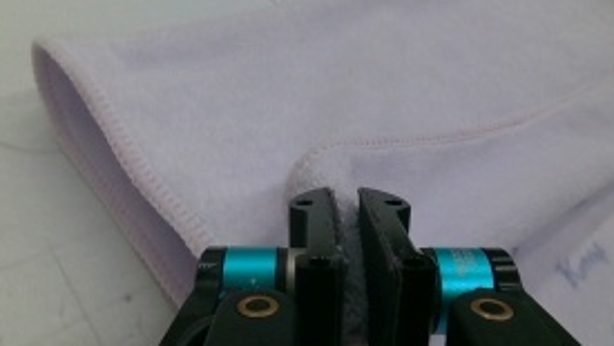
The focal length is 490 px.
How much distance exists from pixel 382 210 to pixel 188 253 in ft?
0.192

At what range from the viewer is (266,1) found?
0.249 metres

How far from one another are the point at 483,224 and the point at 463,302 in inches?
4.08

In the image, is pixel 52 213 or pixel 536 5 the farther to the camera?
pixel 536 5

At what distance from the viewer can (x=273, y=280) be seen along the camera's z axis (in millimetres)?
82

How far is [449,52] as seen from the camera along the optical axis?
25.4cm

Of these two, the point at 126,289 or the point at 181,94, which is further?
the point at 181,94

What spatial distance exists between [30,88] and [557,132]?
21.8cm

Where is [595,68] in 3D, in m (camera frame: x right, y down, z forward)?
(0.165, -0.060, 0.285)

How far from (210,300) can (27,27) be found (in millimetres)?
171

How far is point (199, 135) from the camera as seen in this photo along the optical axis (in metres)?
0.170

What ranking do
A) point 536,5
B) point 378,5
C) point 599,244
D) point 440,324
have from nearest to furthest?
point 440,324, point 599,244, point 378,5, point 536,5

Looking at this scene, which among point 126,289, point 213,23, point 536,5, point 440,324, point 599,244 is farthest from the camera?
point 536,5

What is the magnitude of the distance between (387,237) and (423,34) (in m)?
0.195

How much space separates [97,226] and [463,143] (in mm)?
139

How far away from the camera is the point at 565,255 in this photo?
179 millimetres

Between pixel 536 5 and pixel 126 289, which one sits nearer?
pixel 126 289

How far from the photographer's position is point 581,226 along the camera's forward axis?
192mm

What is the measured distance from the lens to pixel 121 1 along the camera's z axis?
22.2 cm

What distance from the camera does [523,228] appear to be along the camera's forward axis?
0.173 metres

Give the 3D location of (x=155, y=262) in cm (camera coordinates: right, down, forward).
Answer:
(-4.0, 2.4, 12.6)

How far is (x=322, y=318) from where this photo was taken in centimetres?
7.9

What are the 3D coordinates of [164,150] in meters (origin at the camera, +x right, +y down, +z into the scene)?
(-0.046, -0.007, 0.155)
